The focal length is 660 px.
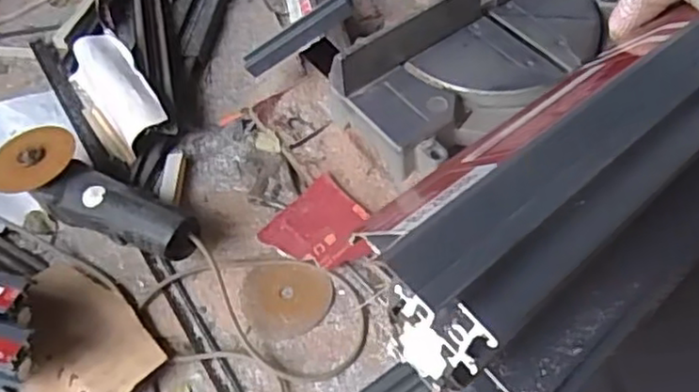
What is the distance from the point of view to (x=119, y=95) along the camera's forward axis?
0.90 metres

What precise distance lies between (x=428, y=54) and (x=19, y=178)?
0.51m

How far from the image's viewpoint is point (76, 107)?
3.172ft

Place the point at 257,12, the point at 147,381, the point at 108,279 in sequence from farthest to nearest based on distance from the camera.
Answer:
the point at 257,12
the point at 108,279
the point at 147,381

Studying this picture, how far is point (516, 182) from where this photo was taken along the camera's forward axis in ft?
0.53

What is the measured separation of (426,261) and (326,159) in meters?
0.71

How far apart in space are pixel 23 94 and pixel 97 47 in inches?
5.59

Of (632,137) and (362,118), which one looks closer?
(632,137)

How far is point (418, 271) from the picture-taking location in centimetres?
14.7

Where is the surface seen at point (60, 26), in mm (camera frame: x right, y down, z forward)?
(-452, -268, 1072)

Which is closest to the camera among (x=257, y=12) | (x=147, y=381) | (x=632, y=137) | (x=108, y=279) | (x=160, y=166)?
(x=632, y=137)

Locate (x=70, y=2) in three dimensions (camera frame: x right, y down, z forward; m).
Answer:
(-0.455, -0.318, 1.110)

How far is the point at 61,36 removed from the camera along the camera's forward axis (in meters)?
1.03

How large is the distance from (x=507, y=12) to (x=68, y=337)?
660 mm

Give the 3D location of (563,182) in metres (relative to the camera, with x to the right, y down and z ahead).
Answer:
(0.054, -0.003, 0.164)

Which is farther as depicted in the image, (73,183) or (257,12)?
(257,12)

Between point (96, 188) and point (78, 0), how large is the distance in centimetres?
46.6

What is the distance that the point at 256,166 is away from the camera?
87.1 centimetres

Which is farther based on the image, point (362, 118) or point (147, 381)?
point (362, 118)

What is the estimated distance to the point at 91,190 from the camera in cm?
79.8

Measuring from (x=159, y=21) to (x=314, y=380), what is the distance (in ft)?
1.96

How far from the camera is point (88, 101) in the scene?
96.0 cm

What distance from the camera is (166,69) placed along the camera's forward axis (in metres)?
0.96
